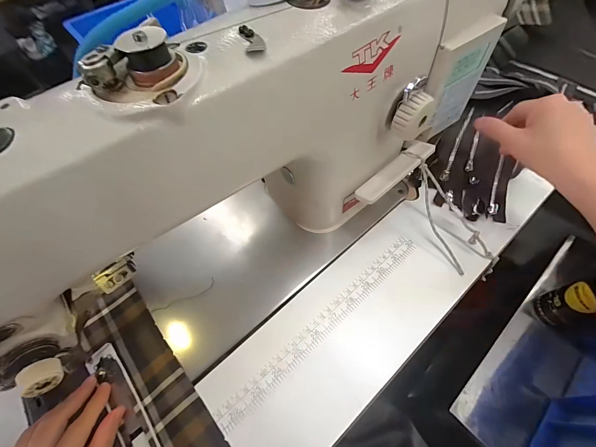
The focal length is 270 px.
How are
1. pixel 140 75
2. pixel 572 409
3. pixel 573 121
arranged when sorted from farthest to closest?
pixel 572 409 → pixel 573 121 → pixel 140 75

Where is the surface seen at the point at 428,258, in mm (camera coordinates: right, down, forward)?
(150, 40, 317)

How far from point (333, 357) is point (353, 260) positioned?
0.347 feet

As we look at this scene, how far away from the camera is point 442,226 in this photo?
1.104 ft

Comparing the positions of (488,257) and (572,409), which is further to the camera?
(572,409)

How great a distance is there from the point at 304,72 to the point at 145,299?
0.290 metres

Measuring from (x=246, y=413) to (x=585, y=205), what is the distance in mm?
358

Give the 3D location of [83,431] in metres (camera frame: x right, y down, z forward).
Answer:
(-0.176, 0.170, 0.225)

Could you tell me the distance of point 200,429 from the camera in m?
0.245

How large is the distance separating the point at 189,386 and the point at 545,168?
399 mm

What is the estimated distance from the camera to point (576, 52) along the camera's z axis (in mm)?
447

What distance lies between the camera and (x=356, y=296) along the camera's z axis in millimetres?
299

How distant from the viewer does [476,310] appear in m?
0.781

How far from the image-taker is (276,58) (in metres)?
0.163

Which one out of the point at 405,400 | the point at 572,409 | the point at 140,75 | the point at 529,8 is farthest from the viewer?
the point at 405,400

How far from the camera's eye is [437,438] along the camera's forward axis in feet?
2.282

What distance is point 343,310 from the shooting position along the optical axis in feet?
0.958

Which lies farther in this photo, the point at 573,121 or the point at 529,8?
the point at 529,8

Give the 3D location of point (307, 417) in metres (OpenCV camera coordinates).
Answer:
(0.009, 0.176, 0.249)

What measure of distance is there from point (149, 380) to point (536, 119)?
1.493 ft

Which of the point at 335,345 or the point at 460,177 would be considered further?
the point at 460,177

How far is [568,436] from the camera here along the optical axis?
0.394 metres

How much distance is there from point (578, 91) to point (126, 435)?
0.746 m
